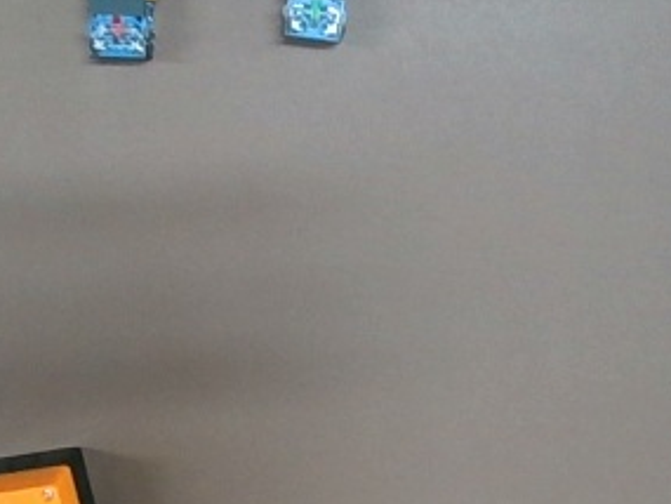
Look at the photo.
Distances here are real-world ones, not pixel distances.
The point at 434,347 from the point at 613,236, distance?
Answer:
135 millimeters
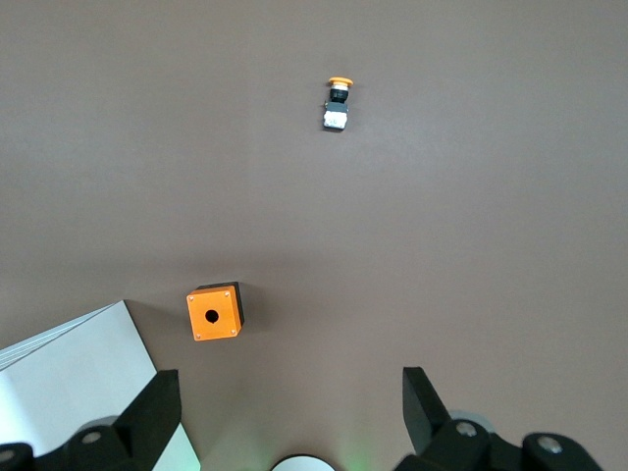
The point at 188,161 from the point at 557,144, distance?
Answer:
620 millimeters
